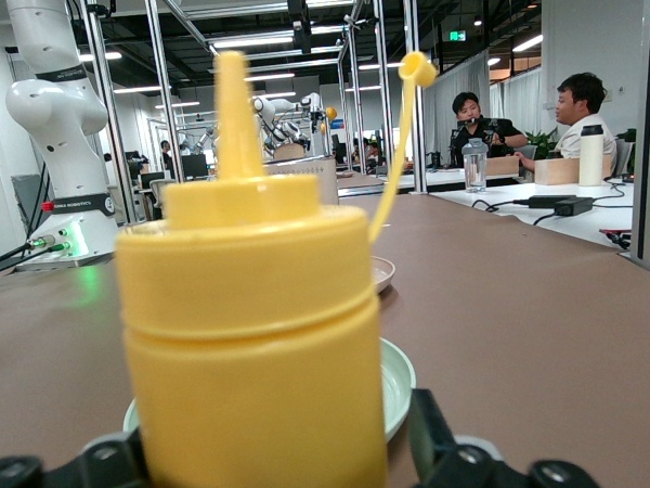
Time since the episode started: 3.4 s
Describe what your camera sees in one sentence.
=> A yellow squeeze bottle is right in front of my gripper over a brown table, with a white robot arm on the left and two people sitting at a white table in the background of a workshop or office.
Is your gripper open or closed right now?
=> Open, around the bottle
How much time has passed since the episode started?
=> 3.4 s
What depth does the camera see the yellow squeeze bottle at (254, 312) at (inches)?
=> 3
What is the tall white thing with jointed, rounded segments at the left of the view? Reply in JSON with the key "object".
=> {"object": "robot arm"}
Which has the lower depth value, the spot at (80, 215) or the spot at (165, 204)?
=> spot at (165, 204)
